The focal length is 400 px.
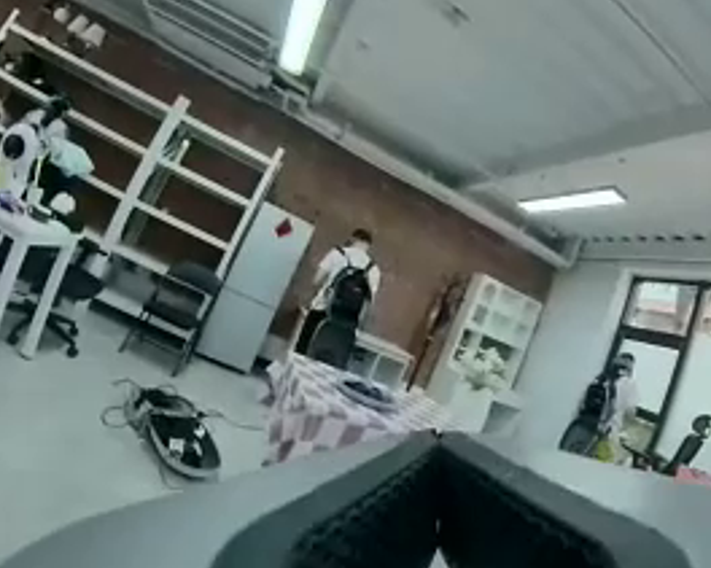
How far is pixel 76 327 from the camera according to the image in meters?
2.839

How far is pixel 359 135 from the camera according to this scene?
4415mm

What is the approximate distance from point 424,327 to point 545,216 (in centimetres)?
216.9

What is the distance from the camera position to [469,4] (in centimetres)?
208.8

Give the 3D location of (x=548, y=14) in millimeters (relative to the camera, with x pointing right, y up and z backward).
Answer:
(1055, 1554, -1852)

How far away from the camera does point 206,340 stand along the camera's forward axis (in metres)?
3.844

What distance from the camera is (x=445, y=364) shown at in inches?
193.98

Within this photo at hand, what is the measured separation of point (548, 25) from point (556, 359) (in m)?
4.192

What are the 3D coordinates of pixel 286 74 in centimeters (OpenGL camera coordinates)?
(-73.7, 204.6, -374.9)

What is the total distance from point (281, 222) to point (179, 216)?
3.756 feet

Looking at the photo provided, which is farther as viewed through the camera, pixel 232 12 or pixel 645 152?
pixel 232 12

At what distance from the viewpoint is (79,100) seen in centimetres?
369.1

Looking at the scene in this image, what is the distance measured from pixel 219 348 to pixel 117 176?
195.6 centimetres

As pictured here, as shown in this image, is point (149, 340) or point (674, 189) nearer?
point (674, 189)

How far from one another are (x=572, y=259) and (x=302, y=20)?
15.111 ft

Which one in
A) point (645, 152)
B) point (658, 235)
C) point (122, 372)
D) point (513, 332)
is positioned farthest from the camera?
point (513, 332)

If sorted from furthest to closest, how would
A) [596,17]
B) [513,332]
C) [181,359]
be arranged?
[513,332] → [181,359] → [596,17]

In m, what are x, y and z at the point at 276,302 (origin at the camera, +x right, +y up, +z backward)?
(-0.758, -0.182, -3.941)

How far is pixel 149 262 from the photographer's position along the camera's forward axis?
12.083 ft

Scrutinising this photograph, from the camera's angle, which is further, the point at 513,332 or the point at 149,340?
the point at 513,332

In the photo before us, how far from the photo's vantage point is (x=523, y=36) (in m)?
2.119

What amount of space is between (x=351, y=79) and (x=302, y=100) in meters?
0.616

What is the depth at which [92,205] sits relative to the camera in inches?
146.08
